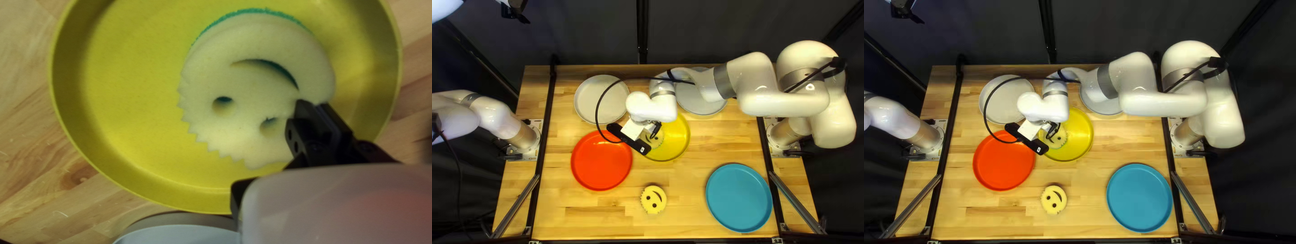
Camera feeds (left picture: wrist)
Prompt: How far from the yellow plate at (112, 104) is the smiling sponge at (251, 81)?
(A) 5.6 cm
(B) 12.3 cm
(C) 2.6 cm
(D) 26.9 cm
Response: B

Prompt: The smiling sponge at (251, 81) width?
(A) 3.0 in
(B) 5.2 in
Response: A

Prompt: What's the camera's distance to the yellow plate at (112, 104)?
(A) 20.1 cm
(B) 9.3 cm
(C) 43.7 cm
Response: A

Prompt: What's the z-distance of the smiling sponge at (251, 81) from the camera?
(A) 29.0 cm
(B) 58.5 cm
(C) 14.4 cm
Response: C

